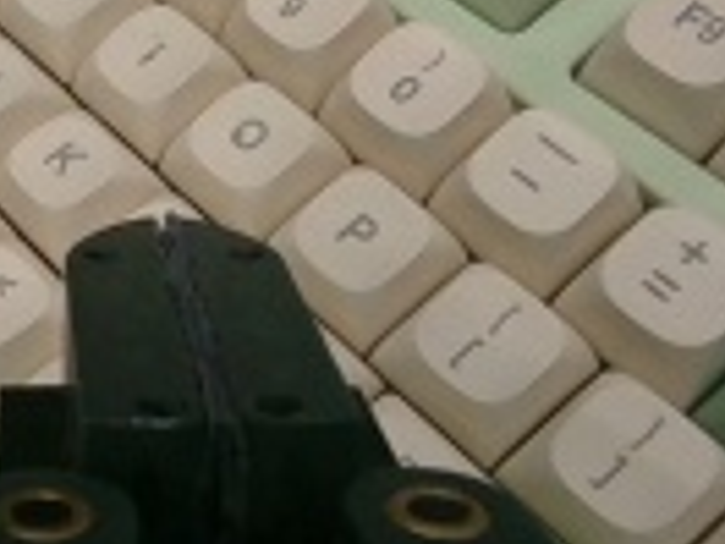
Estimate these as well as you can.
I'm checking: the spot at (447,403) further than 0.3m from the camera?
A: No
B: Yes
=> A
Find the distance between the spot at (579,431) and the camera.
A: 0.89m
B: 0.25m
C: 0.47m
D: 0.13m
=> D
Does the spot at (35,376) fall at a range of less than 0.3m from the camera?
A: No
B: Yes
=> B
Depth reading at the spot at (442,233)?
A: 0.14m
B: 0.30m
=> A
